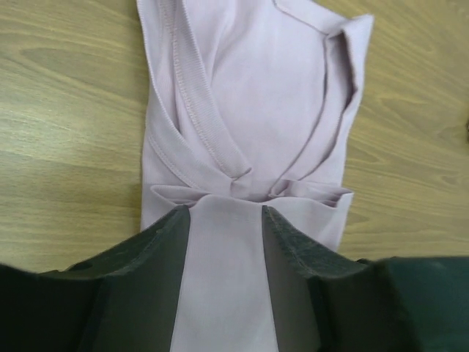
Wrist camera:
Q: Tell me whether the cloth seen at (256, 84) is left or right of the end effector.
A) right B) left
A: A
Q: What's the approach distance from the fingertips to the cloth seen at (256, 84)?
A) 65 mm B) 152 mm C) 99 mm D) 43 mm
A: B
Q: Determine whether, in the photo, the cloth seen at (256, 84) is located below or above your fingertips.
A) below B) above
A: B
